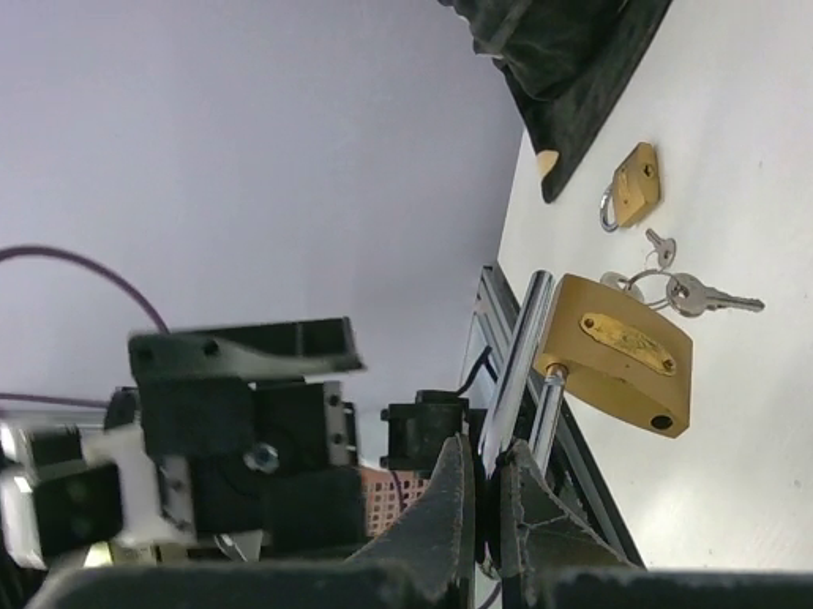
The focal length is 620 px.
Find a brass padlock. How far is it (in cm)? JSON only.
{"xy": [629, 358], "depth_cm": 20.5}
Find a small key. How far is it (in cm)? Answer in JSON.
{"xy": [692, 298], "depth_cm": 24.8}
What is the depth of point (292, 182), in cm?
76.2
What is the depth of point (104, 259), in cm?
77.0
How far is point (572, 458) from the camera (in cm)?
57.0
